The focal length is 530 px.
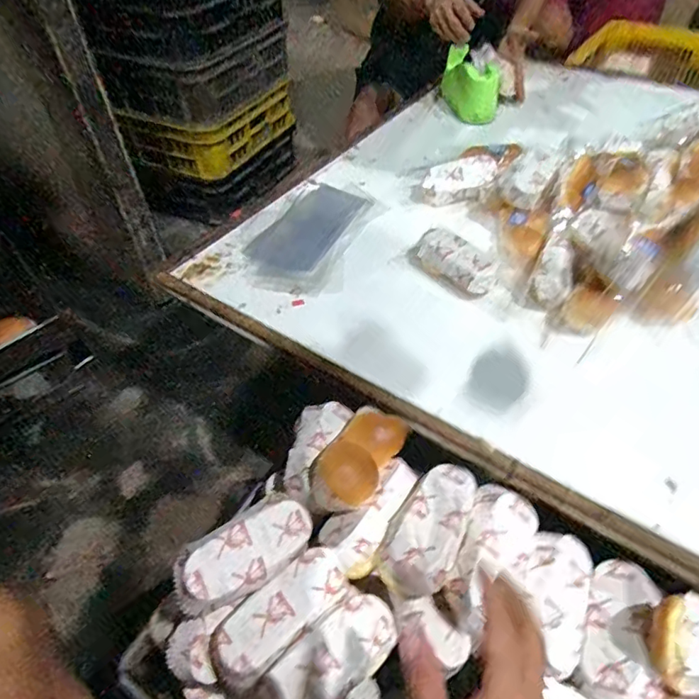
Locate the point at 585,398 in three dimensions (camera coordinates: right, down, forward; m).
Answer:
(0.301, 0.063, 0.680)

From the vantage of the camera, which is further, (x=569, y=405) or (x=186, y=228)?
(x=186, y=228)

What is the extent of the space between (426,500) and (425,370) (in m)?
0.216

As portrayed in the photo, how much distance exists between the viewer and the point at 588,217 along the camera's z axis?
2.495 ft

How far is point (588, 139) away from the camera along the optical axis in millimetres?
1213

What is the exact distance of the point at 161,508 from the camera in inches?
35.66

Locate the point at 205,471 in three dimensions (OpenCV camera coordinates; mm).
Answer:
(-254, 214, 937)

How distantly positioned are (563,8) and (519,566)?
150.2cm

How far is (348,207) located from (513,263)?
0.307 m

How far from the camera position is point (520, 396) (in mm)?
687

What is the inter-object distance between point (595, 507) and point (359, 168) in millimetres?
756

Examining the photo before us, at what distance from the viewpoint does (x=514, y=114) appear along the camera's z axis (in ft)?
4.081

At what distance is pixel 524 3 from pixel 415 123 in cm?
47.4

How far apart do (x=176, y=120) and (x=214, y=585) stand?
1037 millimetres

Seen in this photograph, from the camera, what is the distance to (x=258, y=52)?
1.246m

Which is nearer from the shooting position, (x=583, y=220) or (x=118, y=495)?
(x=583, y=220)

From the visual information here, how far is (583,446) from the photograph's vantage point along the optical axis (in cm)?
63.2

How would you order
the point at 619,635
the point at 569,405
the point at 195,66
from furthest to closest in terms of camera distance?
1. the point at 195,66
2. the point at 569,405
3. the point at 619,635

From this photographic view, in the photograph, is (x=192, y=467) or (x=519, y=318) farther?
(x=192, y=467)

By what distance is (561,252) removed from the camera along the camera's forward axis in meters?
0.778

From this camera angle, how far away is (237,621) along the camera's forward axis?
500mm

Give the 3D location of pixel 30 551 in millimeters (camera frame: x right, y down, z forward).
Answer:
(-501, 318, 838)

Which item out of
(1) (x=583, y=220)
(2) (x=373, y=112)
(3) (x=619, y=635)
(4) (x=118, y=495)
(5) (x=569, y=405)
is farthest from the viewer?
(2) (x=373, y=112)
